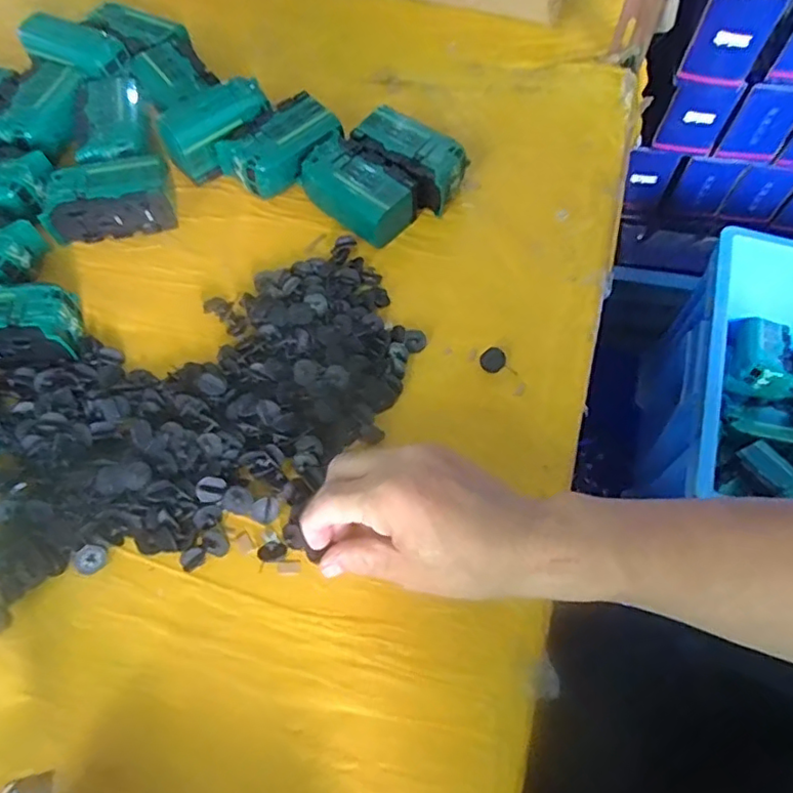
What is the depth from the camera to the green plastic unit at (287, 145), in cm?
50.7
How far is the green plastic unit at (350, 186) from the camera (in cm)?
48.4
